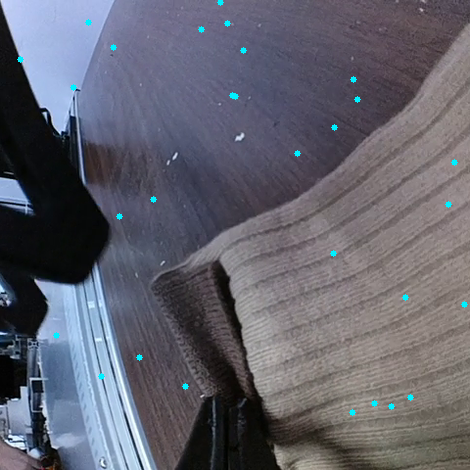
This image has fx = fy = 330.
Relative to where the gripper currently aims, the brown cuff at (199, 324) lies 0.009 metres to the left and 0.019 metres up.
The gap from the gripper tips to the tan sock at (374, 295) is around 0.058 metres.
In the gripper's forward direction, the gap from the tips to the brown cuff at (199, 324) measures 0.020 metres.
